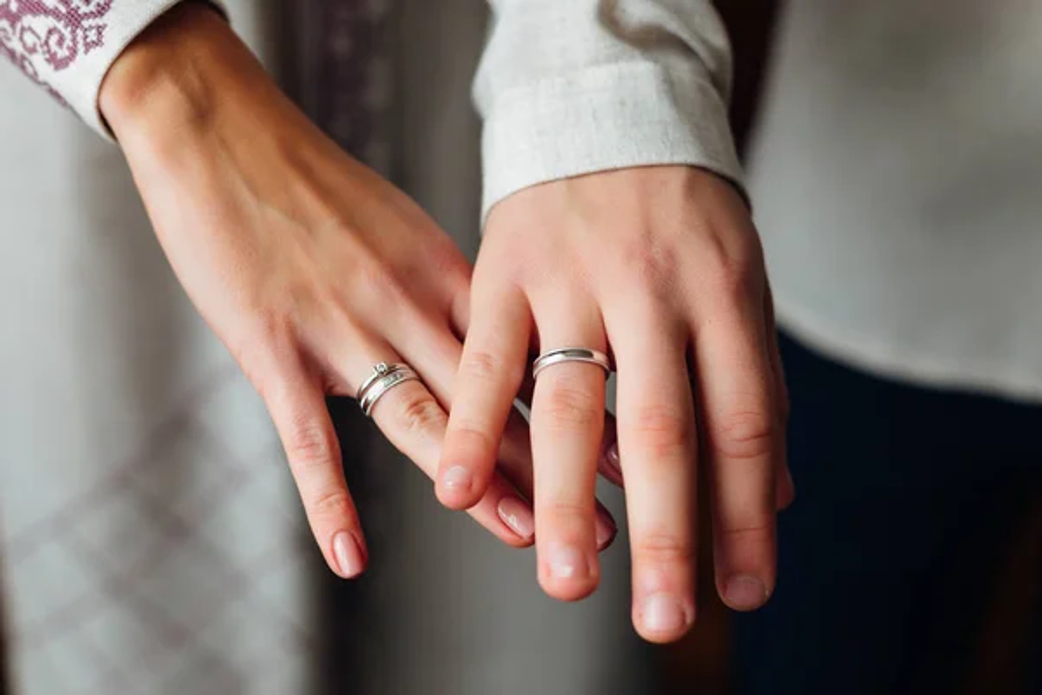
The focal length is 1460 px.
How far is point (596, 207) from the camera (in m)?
0.41
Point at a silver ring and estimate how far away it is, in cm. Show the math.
Pixel: (570, 357)
Edges: (532, 364), (606, 358)
Apparent size = sqrt((606 - 532)**2 + (364 - 358)**2) = 74 px
Actual size ~ 2.0 cm
Depth = focal length * actual size / apparent size = 1460 * 2.0 / 74 = 39.5 cm
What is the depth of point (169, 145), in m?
0.42
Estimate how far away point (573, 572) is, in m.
0.36
